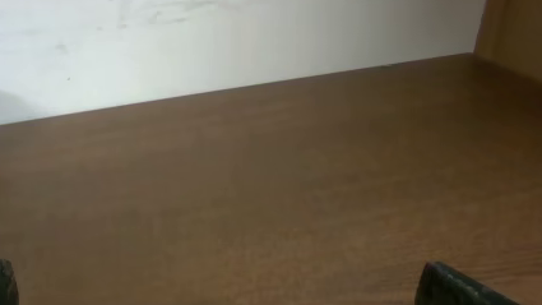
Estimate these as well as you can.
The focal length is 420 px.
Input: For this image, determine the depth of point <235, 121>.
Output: 0.547 m
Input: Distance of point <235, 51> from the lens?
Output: 0.619 m
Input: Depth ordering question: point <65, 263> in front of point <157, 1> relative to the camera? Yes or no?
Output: yes
